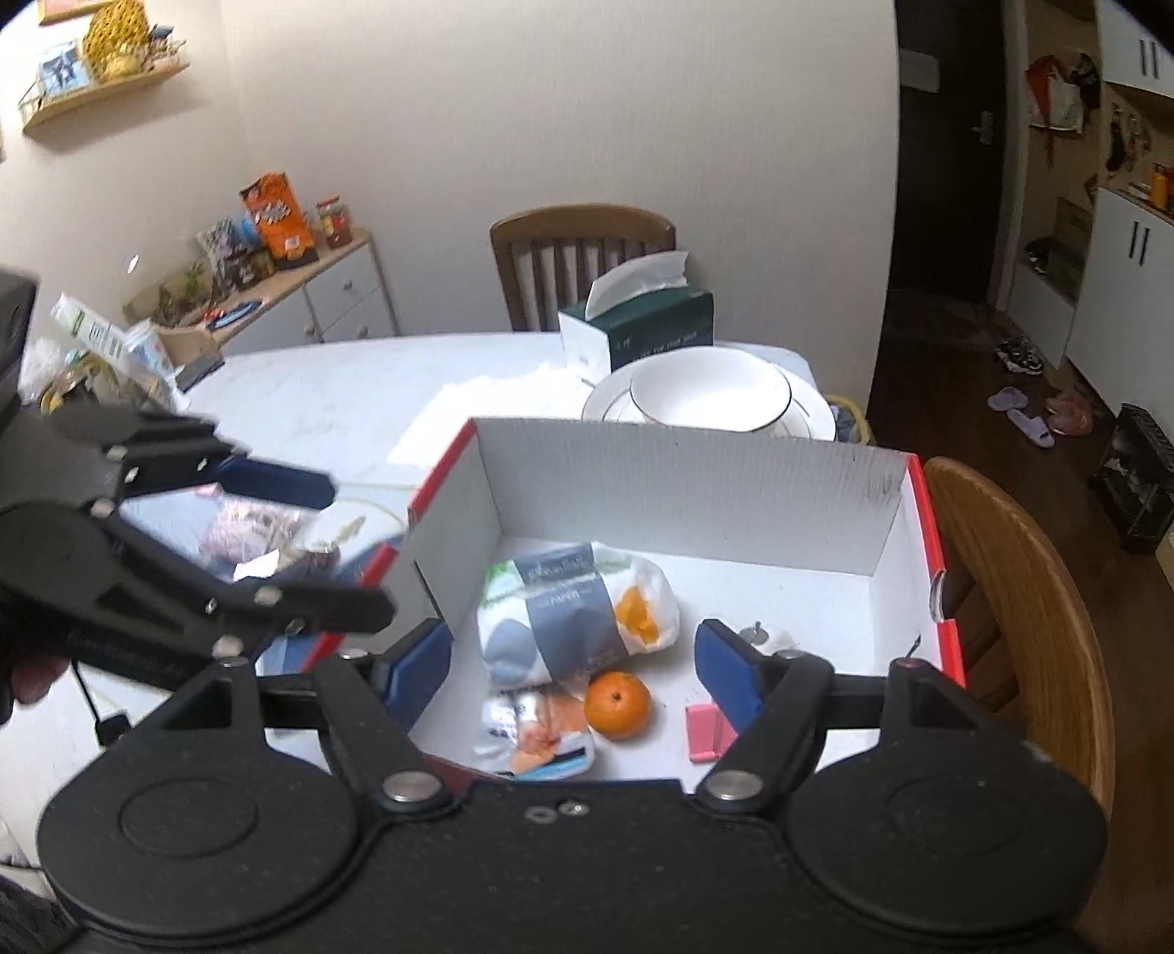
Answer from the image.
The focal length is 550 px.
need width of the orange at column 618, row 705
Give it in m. I'd say 0.038m.
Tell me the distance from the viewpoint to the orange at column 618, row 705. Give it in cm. Depth: 27.2cm.
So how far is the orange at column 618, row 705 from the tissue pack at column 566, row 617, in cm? Close to 5.5cm.
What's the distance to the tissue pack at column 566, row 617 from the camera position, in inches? Approximately 11.1in.
